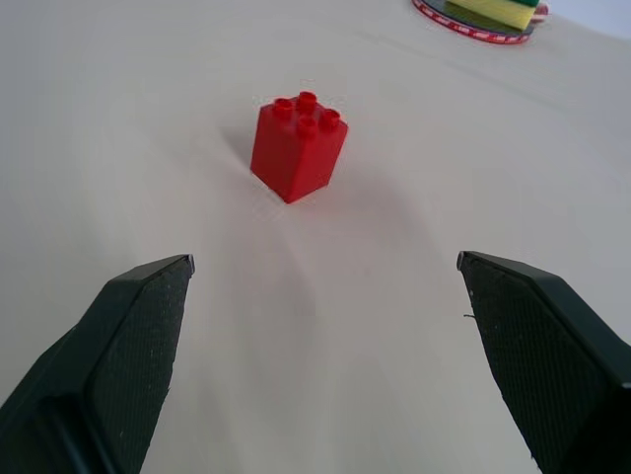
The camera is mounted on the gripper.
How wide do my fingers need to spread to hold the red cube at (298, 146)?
around 4.4cm
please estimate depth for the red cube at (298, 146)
around 17.6cm
